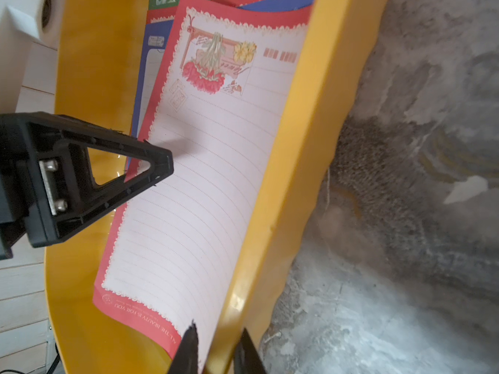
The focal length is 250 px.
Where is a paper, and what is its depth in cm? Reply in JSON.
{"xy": [230, 58], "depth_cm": 15.8}
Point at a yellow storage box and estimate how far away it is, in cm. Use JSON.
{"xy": [117, 363], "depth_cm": 22.1}
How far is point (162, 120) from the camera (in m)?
0.201
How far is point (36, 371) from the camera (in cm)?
60.4
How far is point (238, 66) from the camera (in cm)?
15.5
